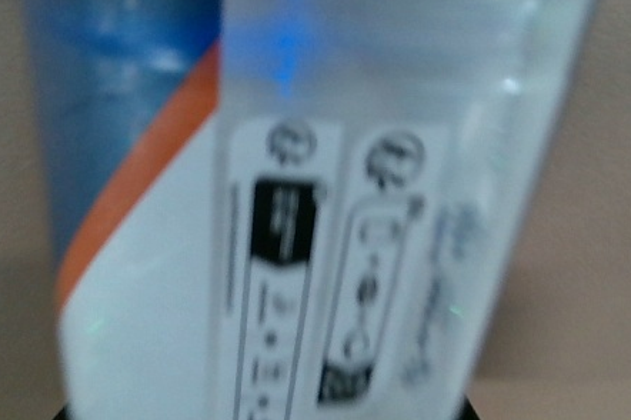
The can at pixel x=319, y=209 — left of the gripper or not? no
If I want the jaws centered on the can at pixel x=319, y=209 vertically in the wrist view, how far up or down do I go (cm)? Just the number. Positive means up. 6.6
